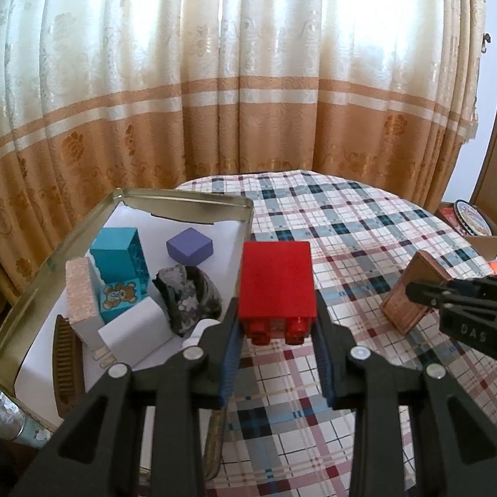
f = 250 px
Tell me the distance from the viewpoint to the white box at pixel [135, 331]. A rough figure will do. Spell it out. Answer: fifteen centimetres
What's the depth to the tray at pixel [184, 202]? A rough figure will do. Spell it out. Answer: thirty-one centimetres
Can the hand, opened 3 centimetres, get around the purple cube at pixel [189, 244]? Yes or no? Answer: no
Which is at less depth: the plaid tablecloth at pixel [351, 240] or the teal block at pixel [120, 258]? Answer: the teal block
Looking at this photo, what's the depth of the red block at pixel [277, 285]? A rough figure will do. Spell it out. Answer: ten centimetres
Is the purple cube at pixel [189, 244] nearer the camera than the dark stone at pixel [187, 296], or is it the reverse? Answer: the dark stone
